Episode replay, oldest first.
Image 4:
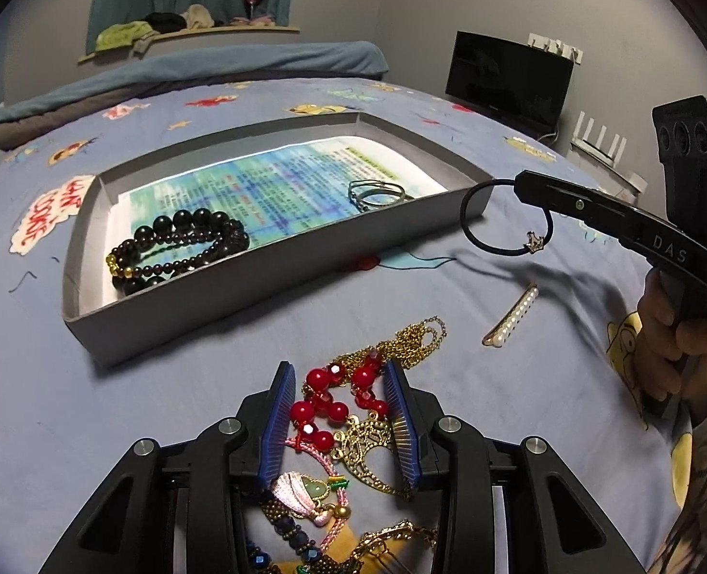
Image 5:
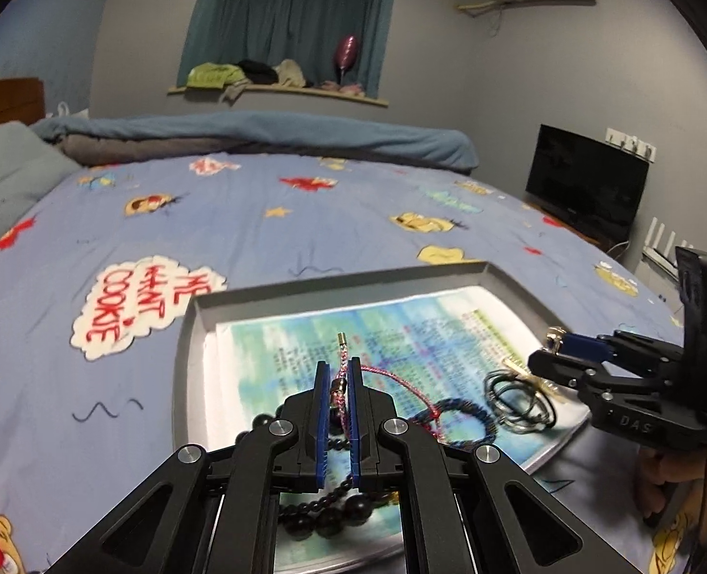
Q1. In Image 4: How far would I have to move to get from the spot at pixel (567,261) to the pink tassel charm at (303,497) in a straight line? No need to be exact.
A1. 26 centimetres

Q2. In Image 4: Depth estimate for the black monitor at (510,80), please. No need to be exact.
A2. 108 centimetres

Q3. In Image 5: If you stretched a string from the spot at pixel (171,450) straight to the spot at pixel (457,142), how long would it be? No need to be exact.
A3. 131 centimetres

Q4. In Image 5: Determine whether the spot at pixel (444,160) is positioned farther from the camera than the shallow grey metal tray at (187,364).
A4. yes

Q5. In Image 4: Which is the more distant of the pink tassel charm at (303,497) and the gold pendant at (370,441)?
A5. the gold pendant

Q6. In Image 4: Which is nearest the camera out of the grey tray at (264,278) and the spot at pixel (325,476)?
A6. the spot at pixel (325,476)

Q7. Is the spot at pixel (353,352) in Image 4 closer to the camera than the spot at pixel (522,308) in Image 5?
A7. yes

